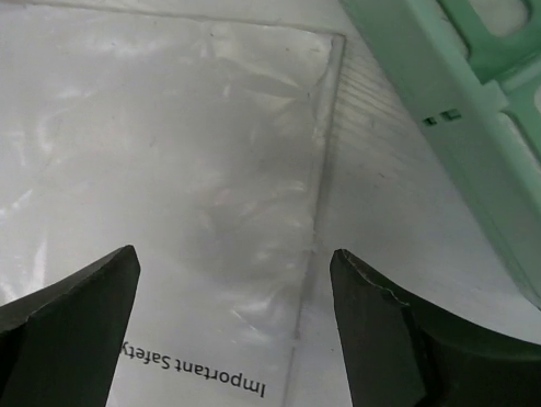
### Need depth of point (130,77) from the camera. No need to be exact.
201mm

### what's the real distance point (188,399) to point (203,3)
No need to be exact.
192mm

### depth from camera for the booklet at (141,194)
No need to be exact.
208mm

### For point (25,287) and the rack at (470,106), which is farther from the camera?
Point (25,287)

